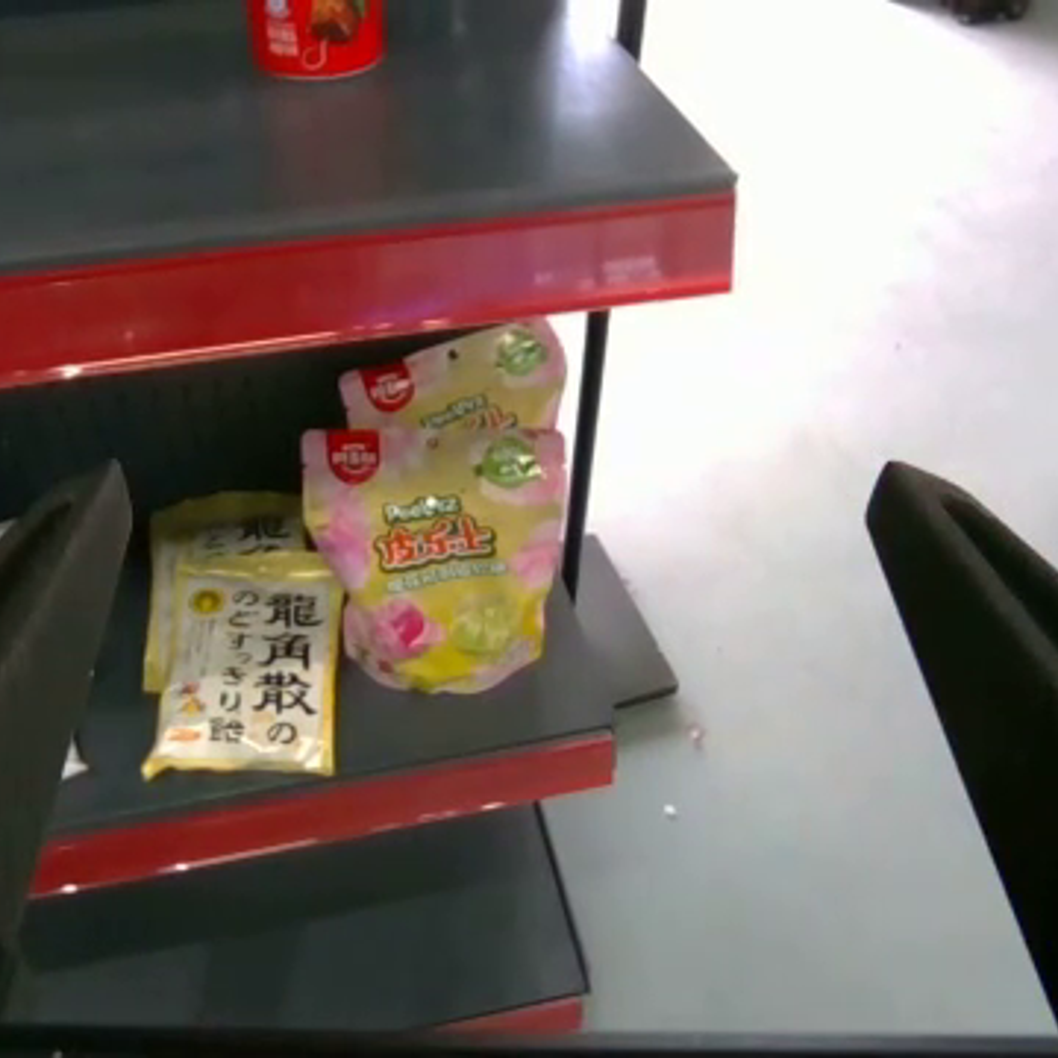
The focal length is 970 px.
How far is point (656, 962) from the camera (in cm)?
110.2
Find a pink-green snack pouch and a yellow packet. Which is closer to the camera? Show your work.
Pink-green snack pouch: at (439, 530), depth ≈ 65.4 cm
Yellow packet: at (248, 633), depth ≈ 74.3 cm
Depths: 65.4 < 74.3
Closer: pink-green snack pouch
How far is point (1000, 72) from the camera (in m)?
2.751
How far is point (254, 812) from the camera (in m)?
0.680
